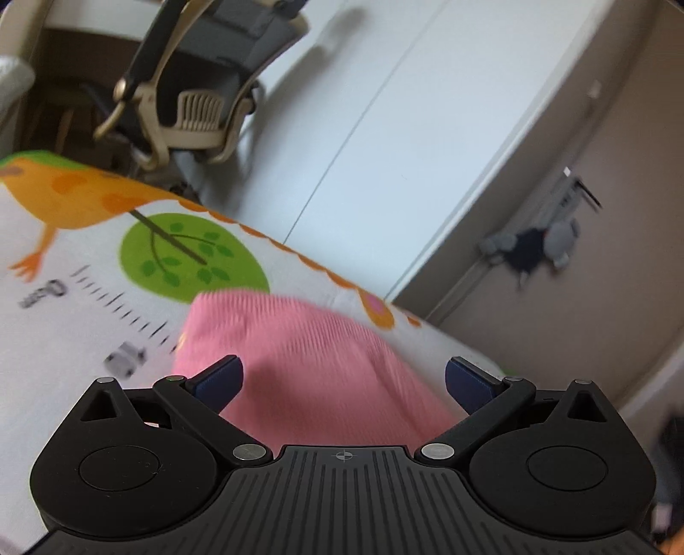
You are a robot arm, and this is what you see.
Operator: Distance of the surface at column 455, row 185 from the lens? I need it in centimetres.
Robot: 67.3 cm
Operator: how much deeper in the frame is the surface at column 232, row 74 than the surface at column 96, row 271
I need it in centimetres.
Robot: 57.0 cm
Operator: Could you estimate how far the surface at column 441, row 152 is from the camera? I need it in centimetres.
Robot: 68.3 cm
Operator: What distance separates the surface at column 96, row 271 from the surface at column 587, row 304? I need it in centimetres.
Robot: 129.3 cm
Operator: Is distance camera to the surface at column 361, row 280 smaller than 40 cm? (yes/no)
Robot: no
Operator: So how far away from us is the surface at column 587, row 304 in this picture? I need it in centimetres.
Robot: 91.1 cm
